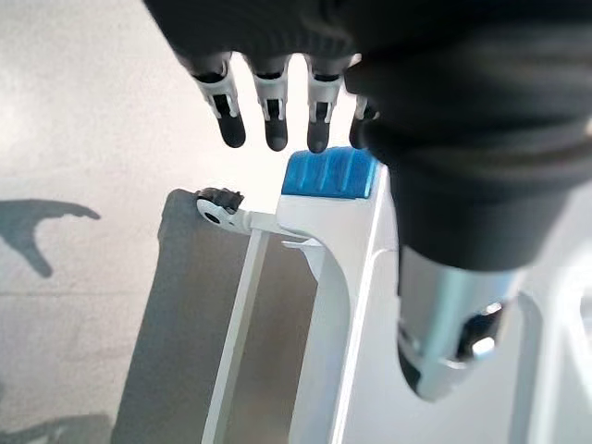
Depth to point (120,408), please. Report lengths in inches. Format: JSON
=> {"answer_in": 23}
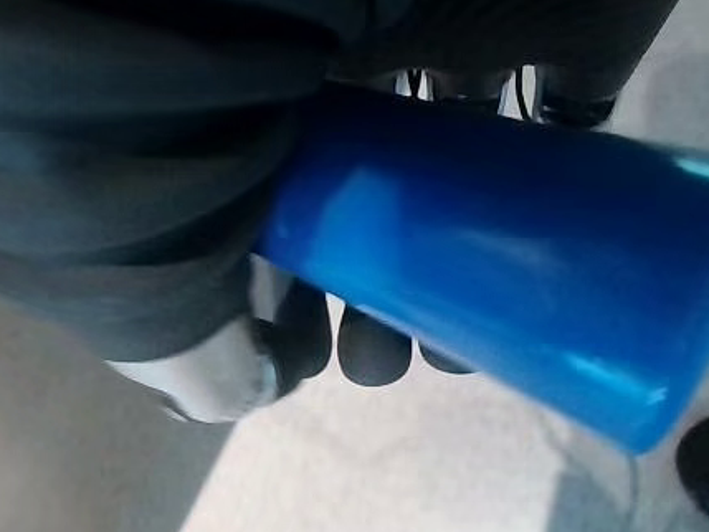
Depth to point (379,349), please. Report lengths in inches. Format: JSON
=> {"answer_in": 4}
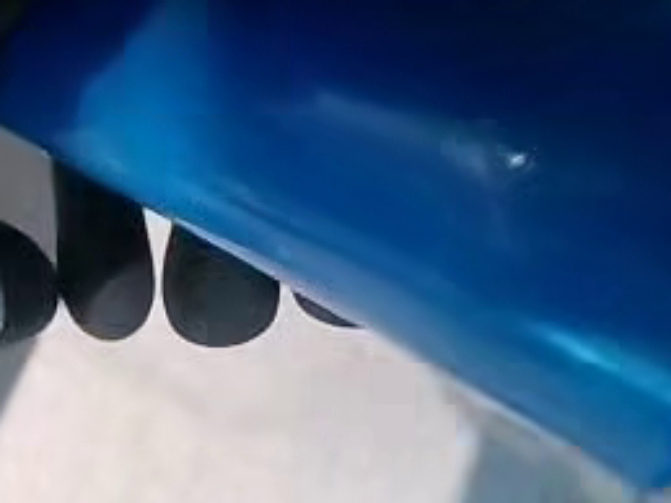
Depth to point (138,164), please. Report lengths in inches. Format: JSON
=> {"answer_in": 3}
